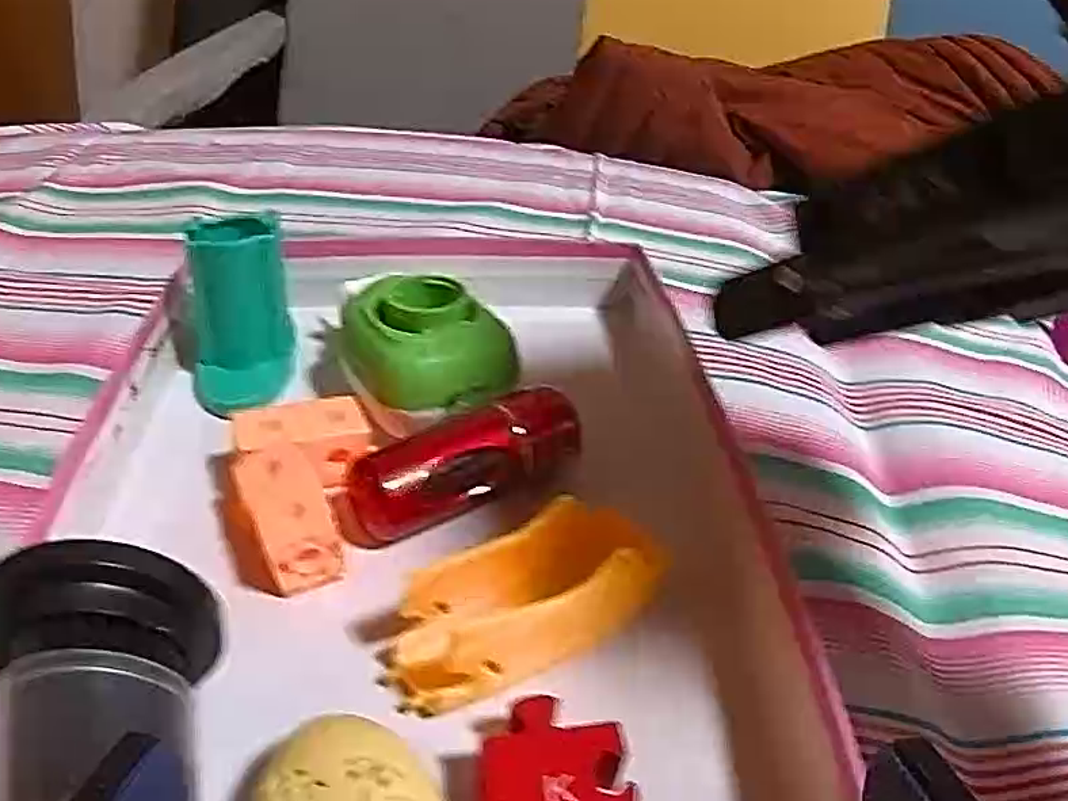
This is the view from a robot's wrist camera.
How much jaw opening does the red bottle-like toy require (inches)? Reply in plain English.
It's about 1.0 in across.

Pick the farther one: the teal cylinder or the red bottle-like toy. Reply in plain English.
The teal cylinder is farther.

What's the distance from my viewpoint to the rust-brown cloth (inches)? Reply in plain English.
Around 20.7 in.

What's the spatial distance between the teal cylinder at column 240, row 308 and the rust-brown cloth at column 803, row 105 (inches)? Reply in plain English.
Around 17.6 in.

